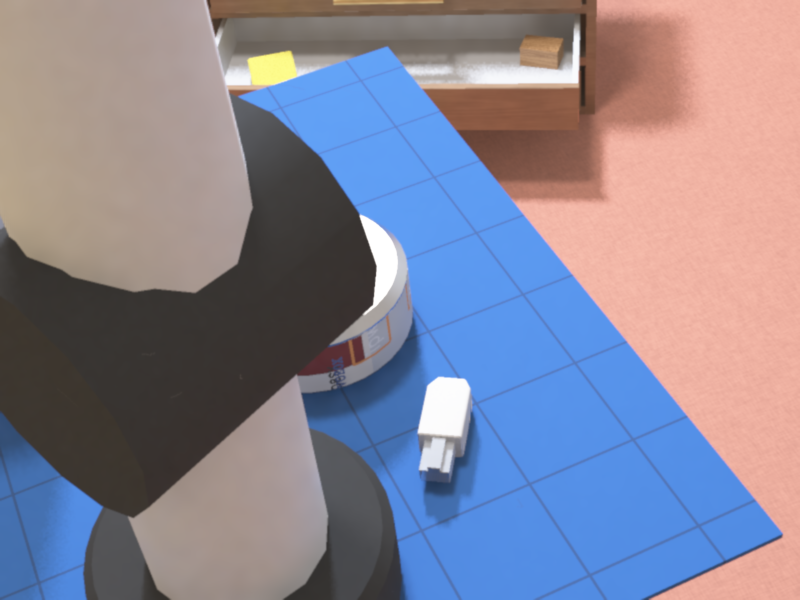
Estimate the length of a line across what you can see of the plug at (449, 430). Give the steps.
Real size ≈ 1.9 cm
Edges: (419, 425), (466, 434)
Apparent size = √((466 - 419)² + (434 - 425)²) = 48 px
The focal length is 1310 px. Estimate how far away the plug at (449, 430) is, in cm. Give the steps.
Depth = focal length × real size / apparent size = 1310 × 1.9 / 48 = 51.9 cm
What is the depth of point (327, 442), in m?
0.483
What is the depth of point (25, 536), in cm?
50.9
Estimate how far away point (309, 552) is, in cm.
43.8
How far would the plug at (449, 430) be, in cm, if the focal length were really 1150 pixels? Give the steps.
Depth = focal length × real size / apparent size = 1150 × 1.9 / 48 = 45.5 cm
